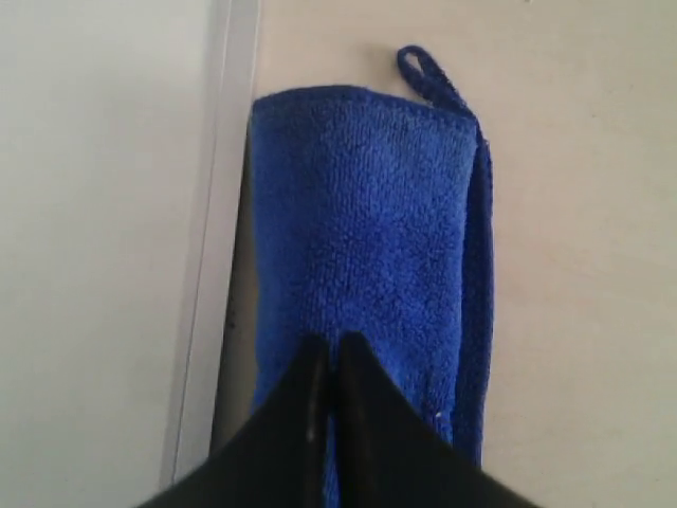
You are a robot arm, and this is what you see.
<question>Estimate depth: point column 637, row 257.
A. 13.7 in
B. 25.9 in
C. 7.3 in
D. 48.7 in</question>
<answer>C.</answer>
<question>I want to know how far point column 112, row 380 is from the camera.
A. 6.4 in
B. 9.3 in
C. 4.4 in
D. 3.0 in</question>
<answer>A.</answer>
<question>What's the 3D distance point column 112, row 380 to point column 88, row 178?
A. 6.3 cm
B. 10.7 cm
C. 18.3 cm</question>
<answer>A.</answer>
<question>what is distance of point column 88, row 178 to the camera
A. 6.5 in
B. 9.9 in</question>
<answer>A.</answer>
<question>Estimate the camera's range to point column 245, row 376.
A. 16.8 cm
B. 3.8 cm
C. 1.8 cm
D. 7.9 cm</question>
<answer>A.</answer>
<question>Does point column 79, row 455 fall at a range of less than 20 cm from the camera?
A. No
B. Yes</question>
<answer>B.</answer>
